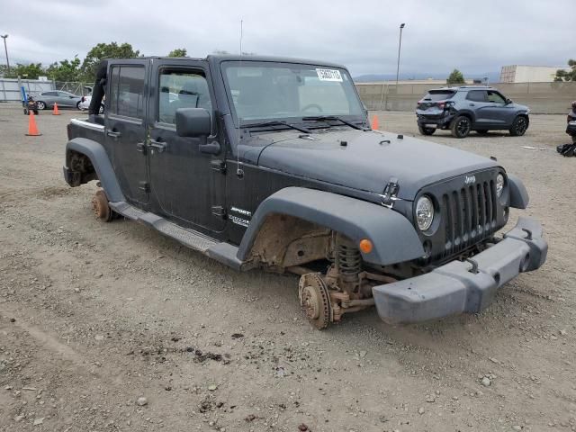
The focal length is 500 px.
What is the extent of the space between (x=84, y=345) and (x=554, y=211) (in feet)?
19.7

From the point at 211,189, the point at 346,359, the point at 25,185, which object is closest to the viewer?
the point at 346,359

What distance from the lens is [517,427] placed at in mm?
2666

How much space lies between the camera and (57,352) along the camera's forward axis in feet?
11.0

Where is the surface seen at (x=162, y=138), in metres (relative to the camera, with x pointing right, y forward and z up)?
(-1.16, 4.57, 0.72)

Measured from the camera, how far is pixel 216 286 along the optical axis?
4418 mm

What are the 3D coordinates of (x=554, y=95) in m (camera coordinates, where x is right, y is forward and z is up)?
(13.93, 25.88, 6.27)

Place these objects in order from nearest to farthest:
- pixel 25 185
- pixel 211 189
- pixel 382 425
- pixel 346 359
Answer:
pixel 382 425, pixel 346 359, pixel 211 189, pixel 25 185

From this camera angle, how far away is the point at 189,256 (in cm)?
511

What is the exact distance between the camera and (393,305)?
2.79m

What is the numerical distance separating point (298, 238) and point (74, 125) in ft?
13.1

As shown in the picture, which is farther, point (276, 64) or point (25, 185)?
point (25, 185)

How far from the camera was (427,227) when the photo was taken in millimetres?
3125

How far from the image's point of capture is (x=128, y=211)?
5.27 metres

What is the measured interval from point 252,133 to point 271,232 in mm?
821

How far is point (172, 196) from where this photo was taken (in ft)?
15.3

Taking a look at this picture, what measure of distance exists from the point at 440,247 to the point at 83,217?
490 cm

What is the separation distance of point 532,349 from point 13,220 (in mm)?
5903

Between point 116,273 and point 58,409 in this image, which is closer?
point 58,409

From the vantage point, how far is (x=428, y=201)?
122 inches

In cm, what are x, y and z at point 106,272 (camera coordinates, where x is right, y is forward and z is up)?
(-173, 473, -54)

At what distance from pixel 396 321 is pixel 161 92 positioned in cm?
309

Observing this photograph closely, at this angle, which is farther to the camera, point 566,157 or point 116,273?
point 566,157
